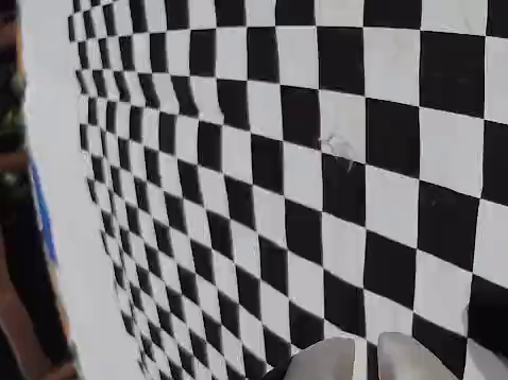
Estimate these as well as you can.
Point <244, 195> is 0.0 centimetres above the work surface.
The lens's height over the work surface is 11.5 centimetres.
